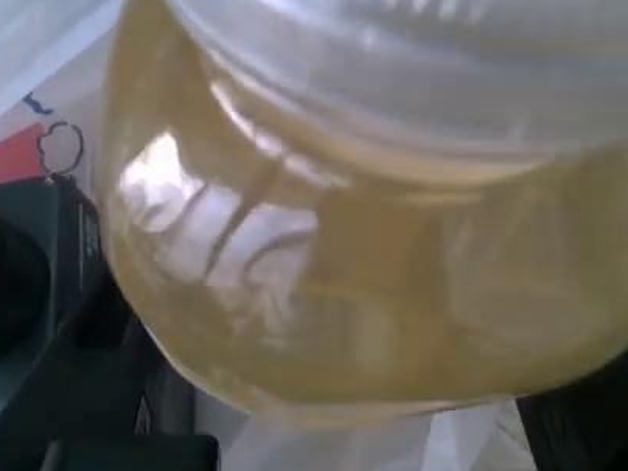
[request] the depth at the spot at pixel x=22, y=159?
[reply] Relative to the camera, the spot at pixel x=22, y=159 sits at a depth of 21.9 centimeters.
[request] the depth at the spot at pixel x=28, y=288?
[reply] Relative to the camera, the spot at pixel x=28, y=288 sits at a depth of 11.0 centimeters.
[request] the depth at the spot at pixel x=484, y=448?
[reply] Relative to the camera, the spot at pixel x=484, y=448 sits at a depth of 17.1 centimeters.
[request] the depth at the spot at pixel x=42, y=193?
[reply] Relative to the camera, the spot at pixel x=42, y=193 sits at a depth of 12.4 centimeters.
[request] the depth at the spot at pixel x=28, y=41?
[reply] Relative to the camera, the spot at pixel x=28, y=41 sits at a depth of 15.6 centimeters.
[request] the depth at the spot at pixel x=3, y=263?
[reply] Relative to the camera, the spot at pixel x=3, y=263 sits at a depth of 10.4 centimeters.
